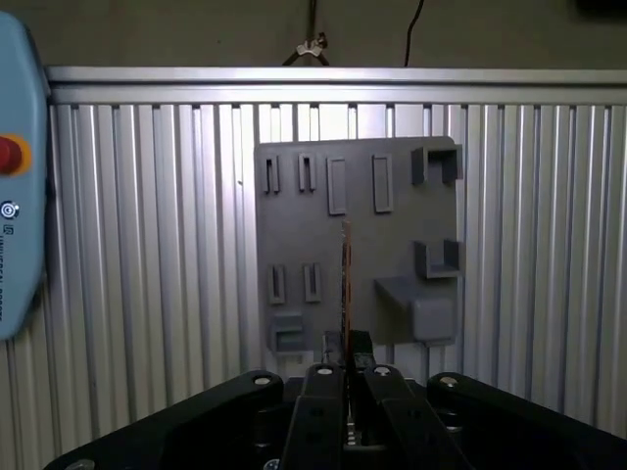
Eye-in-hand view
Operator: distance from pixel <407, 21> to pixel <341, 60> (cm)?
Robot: 23.0 centimetres
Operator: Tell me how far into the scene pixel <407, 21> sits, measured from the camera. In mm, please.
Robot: 1147 millimetres
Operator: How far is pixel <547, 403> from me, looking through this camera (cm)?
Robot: 43.4 centimetres
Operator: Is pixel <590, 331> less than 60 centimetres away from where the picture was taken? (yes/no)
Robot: yes
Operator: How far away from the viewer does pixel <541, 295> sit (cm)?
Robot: 42.4 centimetres
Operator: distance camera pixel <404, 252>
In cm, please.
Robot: 40.4 centimetres
